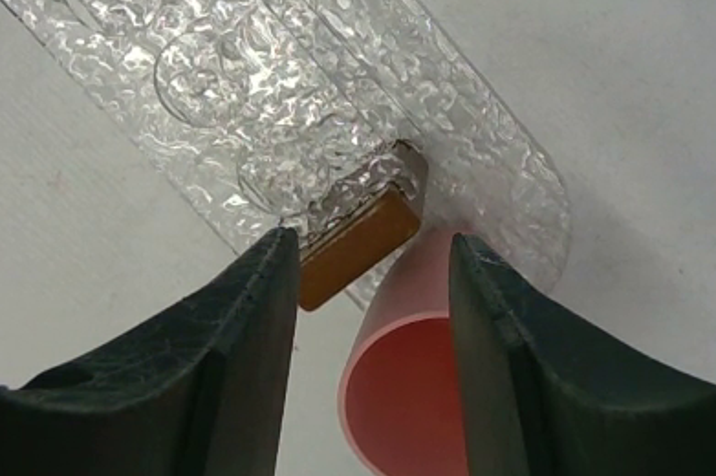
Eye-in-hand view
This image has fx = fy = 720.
Looking down the gripper's axis, how far ahead of the tips is the round pink cup @ (398,385)?
1.4in
